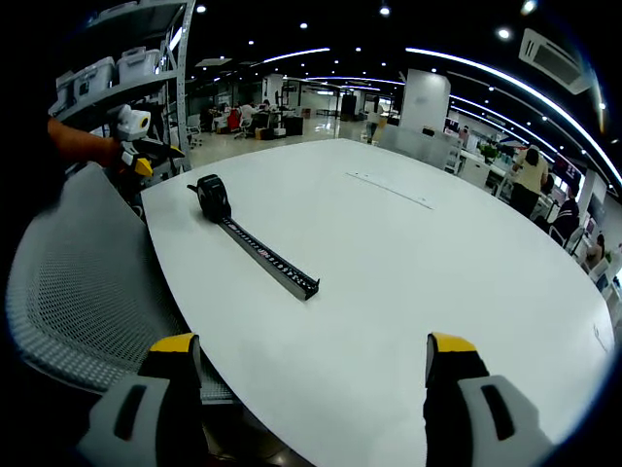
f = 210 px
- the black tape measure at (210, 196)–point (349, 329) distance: 0.33 meters
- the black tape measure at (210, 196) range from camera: 0.35 meters
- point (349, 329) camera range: 0.22 meters
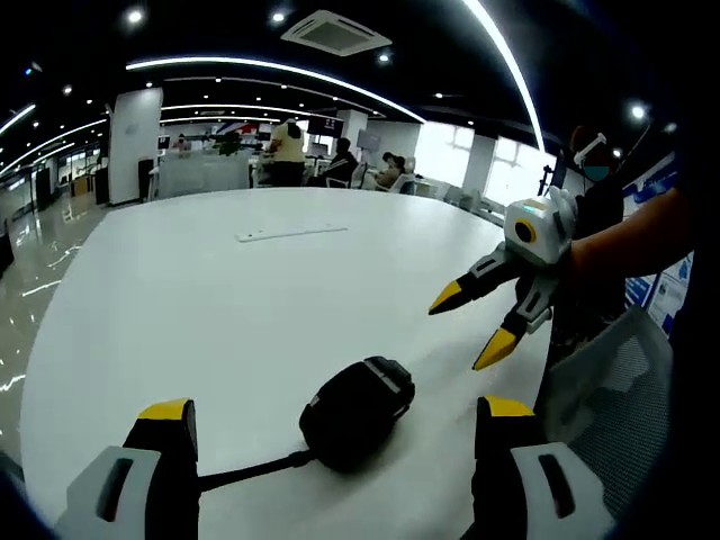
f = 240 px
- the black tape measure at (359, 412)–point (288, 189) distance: 0.97 meters
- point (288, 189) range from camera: 0.94 meters
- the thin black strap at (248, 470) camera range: 0.13 meters
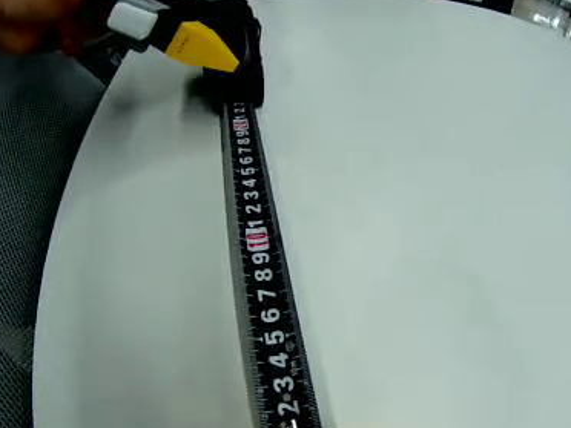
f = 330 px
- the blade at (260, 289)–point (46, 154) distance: 0.26 meters
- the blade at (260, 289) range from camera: 0.13 meters
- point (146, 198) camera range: 0.20 meters
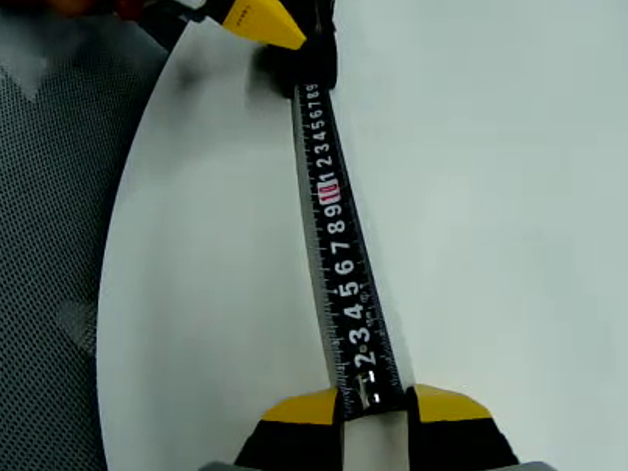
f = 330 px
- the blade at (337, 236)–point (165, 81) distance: 0.25 meters
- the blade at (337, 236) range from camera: 0.14 meters
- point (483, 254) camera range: 0.14 meters
